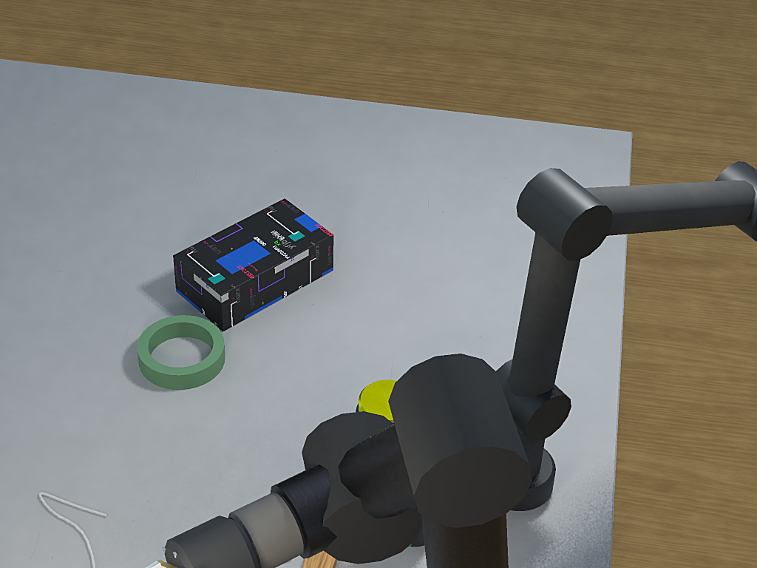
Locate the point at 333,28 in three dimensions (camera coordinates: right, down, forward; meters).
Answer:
(-0.122, -0.698, 3.931)

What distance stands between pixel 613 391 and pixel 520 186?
0.397m

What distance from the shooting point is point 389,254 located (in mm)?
1851

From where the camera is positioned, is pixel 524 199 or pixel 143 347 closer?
pixel 524 199

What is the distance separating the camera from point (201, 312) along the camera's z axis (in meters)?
1.756

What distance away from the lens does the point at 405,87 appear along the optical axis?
3.724 metres

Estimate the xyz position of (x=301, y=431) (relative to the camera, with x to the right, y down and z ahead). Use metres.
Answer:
(-0.086, 0.166, 1.616)

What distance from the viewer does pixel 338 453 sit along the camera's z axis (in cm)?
120.7

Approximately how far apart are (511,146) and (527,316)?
0.688 meters

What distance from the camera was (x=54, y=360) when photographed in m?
1.689

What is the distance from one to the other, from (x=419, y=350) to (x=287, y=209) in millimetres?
259

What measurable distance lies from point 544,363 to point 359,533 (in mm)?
311

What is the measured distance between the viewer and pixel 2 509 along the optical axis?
4.988 ft

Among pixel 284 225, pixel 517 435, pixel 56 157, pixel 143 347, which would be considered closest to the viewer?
pixel 517 435

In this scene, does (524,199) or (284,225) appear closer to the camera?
(524,199)

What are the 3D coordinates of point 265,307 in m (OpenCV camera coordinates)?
(-0.139, 0.029, 1.765)

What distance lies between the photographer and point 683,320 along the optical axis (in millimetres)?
3083

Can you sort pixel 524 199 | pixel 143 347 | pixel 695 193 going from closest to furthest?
pixel 524 199 < pixel 695 193 < pixel 143 347

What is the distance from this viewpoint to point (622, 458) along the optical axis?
9.123 ft

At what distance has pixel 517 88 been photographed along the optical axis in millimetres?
3737

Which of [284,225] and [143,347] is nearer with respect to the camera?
[143,347]

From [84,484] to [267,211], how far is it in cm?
44.3

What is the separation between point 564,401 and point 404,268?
430mm
